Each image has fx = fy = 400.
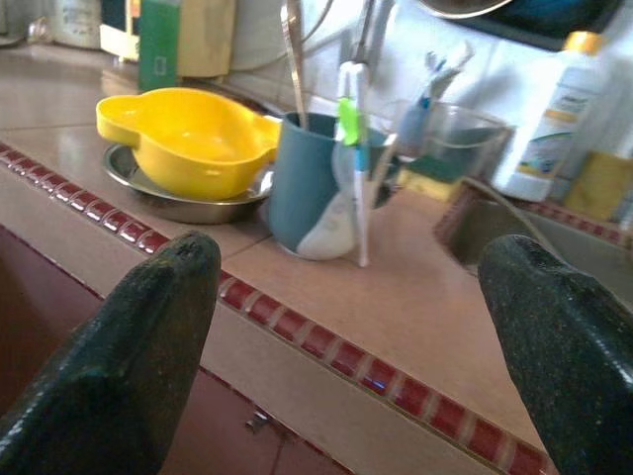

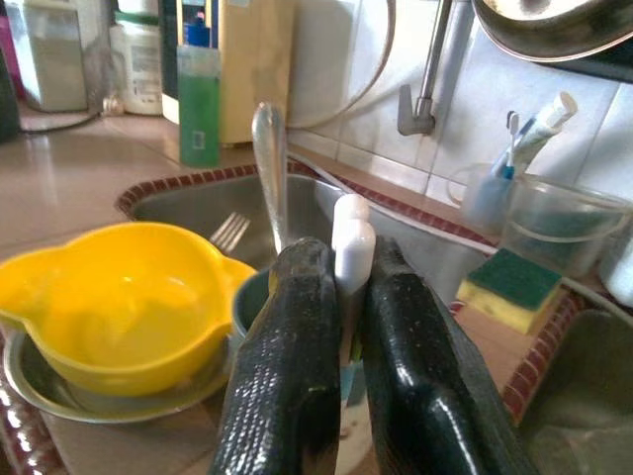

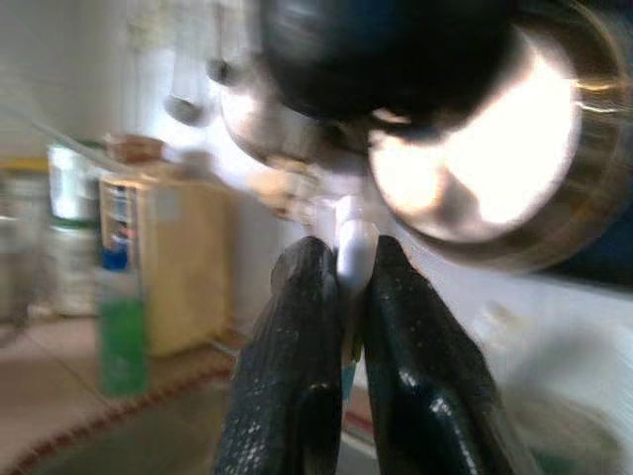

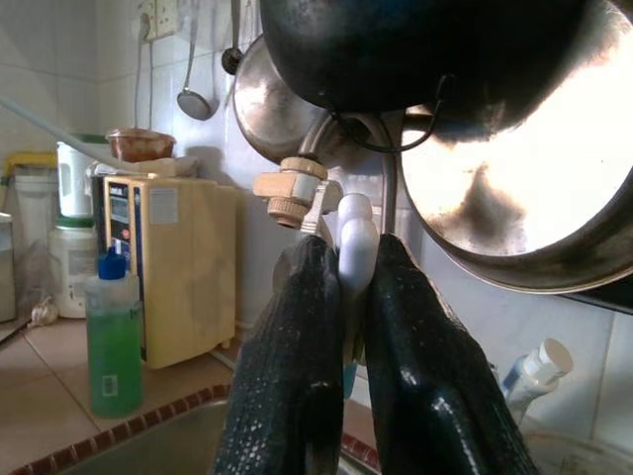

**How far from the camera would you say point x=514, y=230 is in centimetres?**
32.4 cm

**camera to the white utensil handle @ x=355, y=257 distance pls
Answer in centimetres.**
7.8 cm

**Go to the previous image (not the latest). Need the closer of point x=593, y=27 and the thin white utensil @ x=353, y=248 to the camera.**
the thin white utensil @ x=353, y=248

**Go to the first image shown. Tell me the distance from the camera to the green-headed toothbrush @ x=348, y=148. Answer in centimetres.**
24.3 cm

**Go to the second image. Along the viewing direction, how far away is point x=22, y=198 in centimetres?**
46.3 cm

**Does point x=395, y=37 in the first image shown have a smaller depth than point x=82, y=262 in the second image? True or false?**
false

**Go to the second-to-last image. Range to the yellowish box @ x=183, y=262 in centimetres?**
63.9 cm

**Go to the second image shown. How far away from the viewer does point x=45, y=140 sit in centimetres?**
65.9 cm

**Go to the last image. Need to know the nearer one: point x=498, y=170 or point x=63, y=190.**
point x=498, y=170

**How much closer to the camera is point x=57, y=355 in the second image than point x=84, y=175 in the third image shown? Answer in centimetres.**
57.0 cm

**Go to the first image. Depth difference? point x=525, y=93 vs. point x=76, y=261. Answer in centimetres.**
30.1 cm

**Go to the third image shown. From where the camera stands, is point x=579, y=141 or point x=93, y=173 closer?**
point x=579, y=141

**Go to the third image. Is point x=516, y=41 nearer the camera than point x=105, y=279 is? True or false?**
true

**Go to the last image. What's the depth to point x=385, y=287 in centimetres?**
7.3 cm

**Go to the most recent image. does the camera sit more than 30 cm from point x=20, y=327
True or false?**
true

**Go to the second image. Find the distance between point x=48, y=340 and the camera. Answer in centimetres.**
20.8 cm

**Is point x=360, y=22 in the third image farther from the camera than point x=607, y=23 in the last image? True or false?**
true

